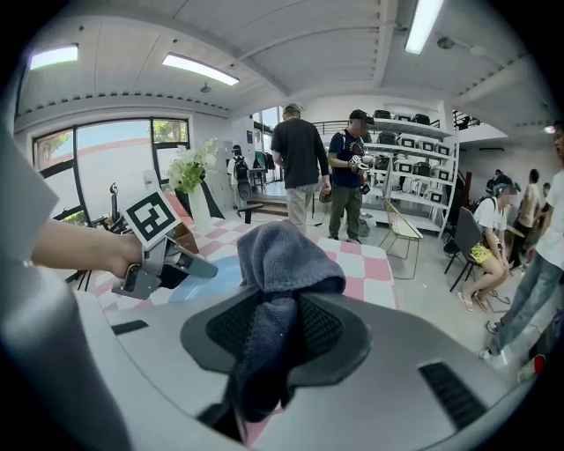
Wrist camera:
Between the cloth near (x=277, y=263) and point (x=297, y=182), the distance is 113.8 cm.
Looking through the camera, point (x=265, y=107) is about 272.4 cm away.
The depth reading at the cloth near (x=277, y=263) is 8.6 cm.
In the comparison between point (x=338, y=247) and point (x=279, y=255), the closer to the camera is point (x=279, y=255).
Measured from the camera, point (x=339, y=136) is 113.9 cm away.
